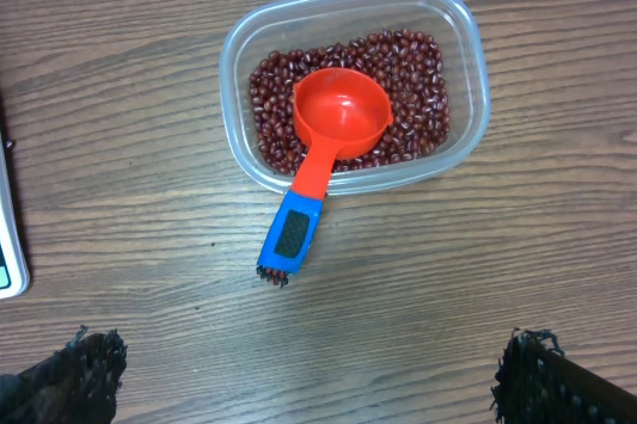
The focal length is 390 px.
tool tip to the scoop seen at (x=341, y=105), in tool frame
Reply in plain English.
The hand-frame displacement from the fingertips to the scoop seen at (x=341, y=105) is 1.6 centimetres to the right, 2.6 centimetres up and 21.1 centimetres forward.

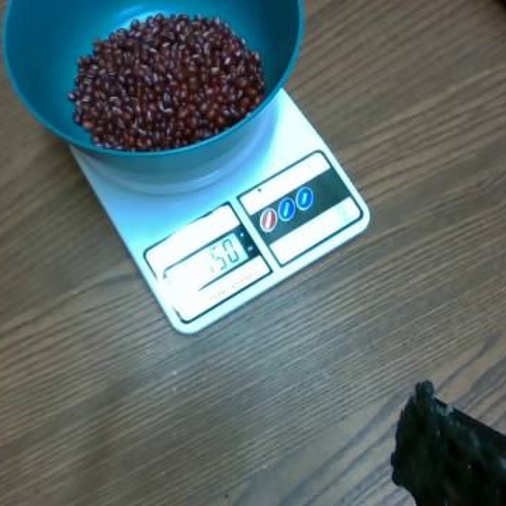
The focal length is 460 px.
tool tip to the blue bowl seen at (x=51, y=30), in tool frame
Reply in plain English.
The hand-frame displacement from the fingertips to the blue bowl seen at (x=51, y=30) is 8.8 centimetres to the left, 7.3 centimetres up and 25.2 centimetres forward.

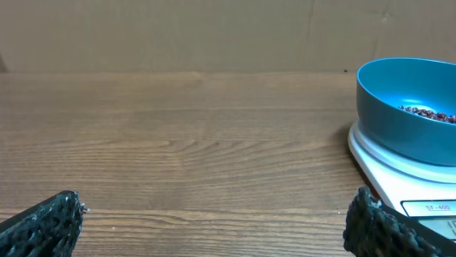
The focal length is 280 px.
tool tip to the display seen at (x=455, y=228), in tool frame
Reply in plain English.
The hand-frame displacement from the fingertips to the display seen at (x=455, y=228) is 22.0 centimetres to the right, 14.2 centimetres down and 11.3 centimetres forward.

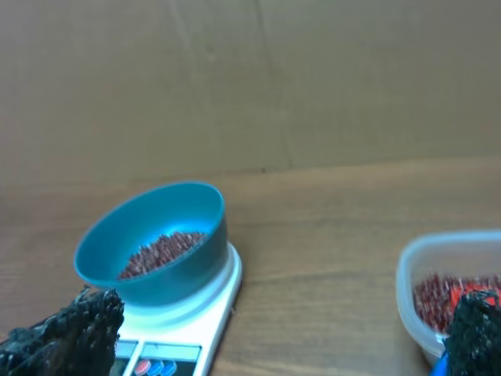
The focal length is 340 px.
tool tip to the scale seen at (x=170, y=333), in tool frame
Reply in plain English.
The hand-frame displacement from the fingertips to the scale seen at (x=170, y=333) is 12.4 centimetres to the left, 21.2 centimetres down and 18.1 centimetres forward.

